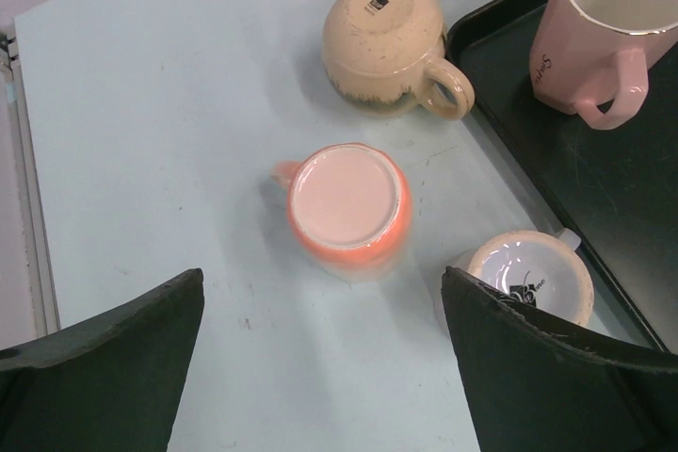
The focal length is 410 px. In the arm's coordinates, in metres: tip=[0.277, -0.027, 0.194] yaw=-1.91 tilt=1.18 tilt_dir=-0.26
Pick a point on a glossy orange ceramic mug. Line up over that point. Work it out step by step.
Glossy orange ceramic mug: pixel (349, 204)
Where the gripper would land: (371, 317)
Offset right in the picture ~ -0.002 m
Offset up in the picture ~ 0.063 m
Picture right, in the arm's axes = (cos(yaw), sin(yaw)) = (cos(-1.91), sin(-1.91)) = (-0.333, -0.943)
Picture up, in the arm's axes = (-sin(yaw), cos(yaw)) = (0.943, -0.333)
Move = offset right * picture right + offset up * picture up = -0.002 * (-0.333, -0.943) + 0.063 * (0.943, -0.333) = (0.060, -0.019) m
Target = tip + move = (0.277, -0.027) + (0.060, -0.019) = (0.337, -0.046) m
Distance to move = sqrt(0.060**2 + (-0.019)**2) = 0.063 m
Already lined up (within 0.02 m)? 0.063 >= 0.02, so no
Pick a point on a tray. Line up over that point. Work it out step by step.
Tray: pixel (627, 181)
Where the gripper would land: (371, 317)
Offset right in the picture ~ 0.204 m
Offset up in the picture ~ 0.100 m
Picture right, in the arm's axes = (cos(yaw), sin(yaw)) = (cos(-1.91), sin(-1.91)) = (-0.333, -0.943)
Picture up, in the arm's axes = (-sin(yaw), cos(yaw)) = (0.943, -0.333)
Move = offset right * picture right + offset up * picture up = 0.204 * (-0.333, -0.943) + 0.100 * (0.943, -0.333) = (0.026, -0.226) m
Target = tip + move = (0.277, -0.027) + (0.026, -0.226) = (0.303, -0.253) m
Distance to move = sqrt(0.026**2 + (-0.226)**2) = 0.227 m
Already lined up (within 0.02 m)? 0.227 >= 0.02, so no
